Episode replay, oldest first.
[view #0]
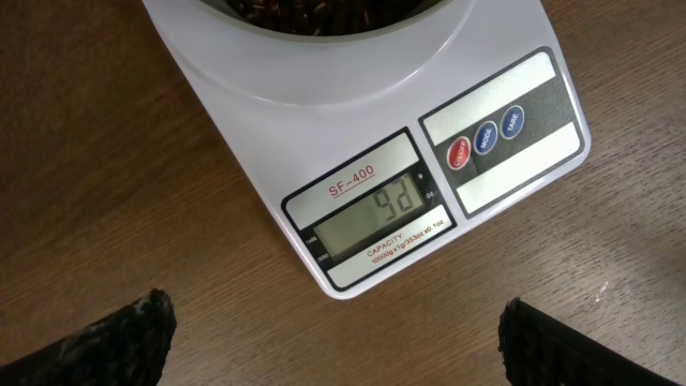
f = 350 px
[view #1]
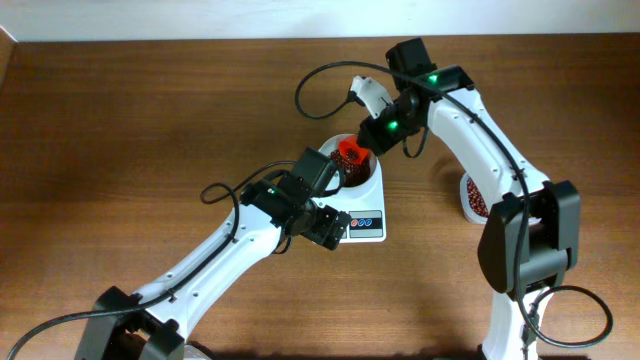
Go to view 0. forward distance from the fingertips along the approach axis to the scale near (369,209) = 0.07 meters
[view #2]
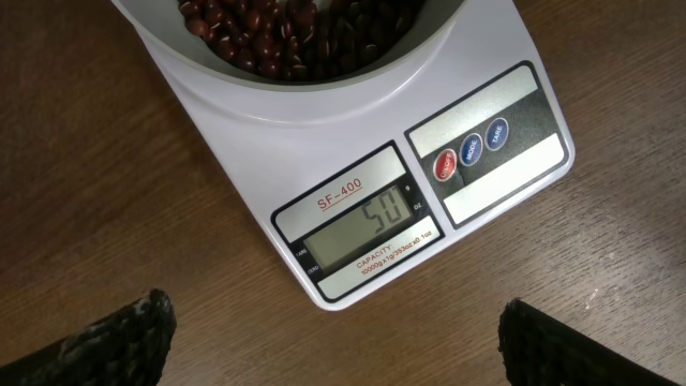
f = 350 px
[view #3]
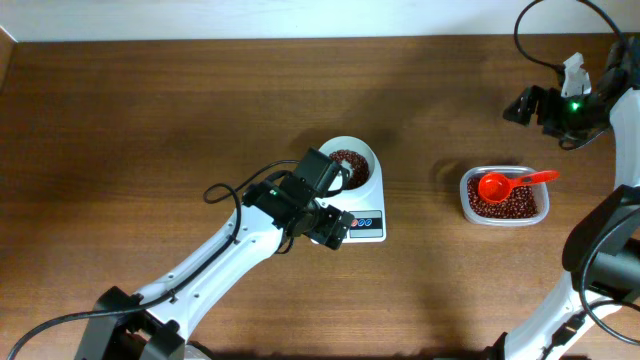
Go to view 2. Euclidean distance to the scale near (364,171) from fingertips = 0.08 meters
